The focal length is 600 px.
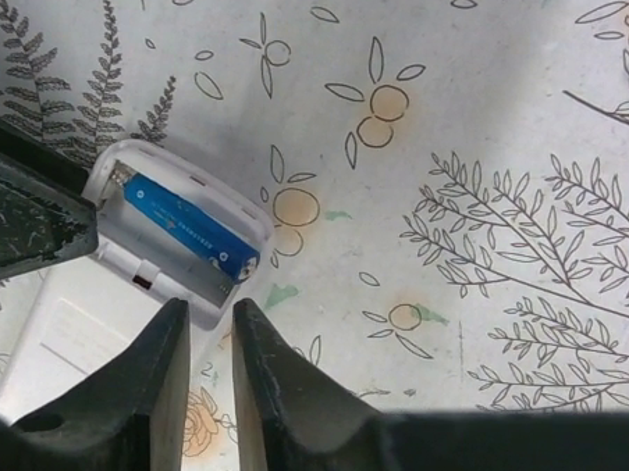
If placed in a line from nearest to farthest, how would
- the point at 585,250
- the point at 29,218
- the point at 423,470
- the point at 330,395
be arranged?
the point at 423,470, the point at 330,395, the point at 29,218, the point at 585,250

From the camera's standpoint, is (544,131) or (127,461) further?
(544,131)

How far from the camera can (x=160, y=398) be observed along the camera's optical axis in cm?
9.2

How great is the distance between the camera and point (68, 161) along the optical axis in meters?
0.166

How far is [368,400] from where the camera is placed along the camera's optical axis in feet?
0.596

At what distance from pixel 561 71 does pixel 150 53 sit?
0.340 feet

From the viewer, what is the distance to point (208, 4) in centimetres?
15.7

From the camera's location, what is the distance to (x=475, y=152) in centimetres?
16.0

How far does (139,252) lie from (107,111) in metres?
0.043

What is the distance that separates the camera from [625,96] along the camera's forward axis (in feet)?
0.503

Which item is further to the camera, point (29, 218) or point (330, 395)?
point (29, 218)

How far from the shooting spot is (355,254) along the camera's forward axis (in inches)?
6.72

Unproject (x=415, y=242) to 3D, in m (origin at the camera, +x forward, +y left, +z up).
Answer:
(0.168, -0.026, -0.002)

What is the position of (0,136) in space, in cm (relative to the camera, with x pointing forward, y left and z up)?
(14.8, 8.3, 2.6)

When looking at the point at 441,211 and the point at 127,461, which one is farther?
the point at 441,211

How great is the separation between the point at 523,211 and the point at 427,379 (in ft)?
0.176

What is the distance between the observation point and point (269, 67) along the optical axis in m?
0.160

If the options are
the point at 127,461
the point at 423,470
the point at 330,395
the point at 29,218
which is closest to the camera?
the point at 423,470

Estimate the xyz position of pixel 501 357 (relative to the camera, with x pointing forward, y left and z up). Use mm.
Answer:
(173, -50, -33)

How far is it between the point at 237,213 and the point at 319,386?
0.077 meters

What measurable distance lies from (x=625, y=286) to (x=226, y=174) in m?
0.106

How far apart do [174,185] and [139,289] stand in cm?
3.1

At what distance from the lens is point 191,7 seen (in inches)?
6.22
